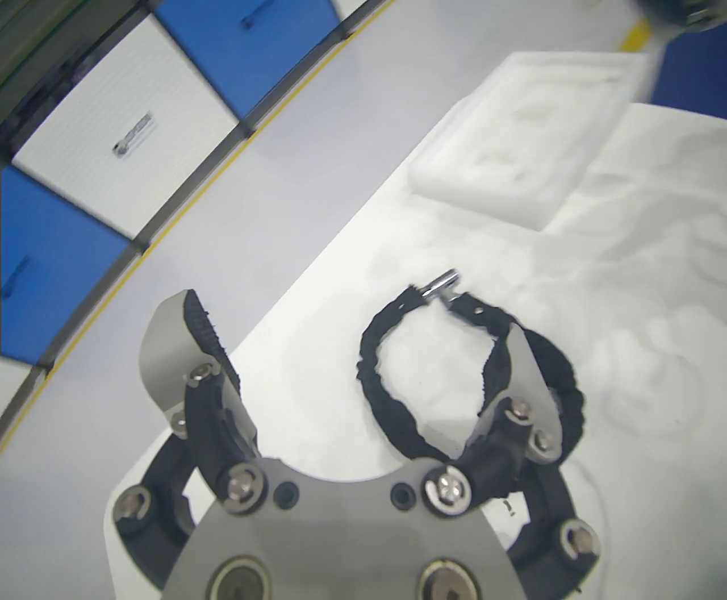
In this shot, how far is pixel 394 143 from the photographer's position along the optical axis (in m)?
1.626

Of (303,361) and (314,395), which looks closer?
(314,395)

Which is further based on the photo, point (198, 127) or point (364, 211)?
point (198, 127)

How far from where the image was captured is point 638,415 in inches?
8.14

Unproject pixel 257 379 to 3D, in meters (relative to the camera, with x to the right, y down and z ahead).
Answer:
(-0.134, 0.111, 0.402)

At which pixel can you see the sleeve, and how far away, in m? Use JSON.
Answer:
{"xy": [368, 365], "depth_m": 0.314}

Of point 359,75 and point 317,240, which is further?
point 359,75

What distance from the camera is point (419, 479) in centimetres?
6.0

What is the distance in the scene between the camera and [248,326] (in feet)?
4.852

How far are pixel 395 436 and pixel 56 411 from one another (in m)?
3.191

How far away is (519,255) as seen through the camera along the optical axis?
31.5 centimetres

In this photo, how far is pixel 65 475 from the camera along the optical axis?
1663mm

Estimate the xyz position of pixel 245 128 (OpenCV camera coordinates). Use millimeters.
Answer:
(-978, -1687, 2526)

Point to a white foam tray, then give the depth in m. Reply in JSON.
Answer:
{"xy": [528, 149], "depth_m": 0.336}

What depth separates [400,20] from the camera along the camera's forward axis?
2398mm

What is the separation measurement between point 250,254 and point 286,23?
7.414 feet

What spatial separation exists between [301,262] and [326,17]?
2.713 m

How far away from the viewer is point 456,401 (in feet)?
0.900

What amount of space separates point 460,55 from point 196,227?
7.790ft
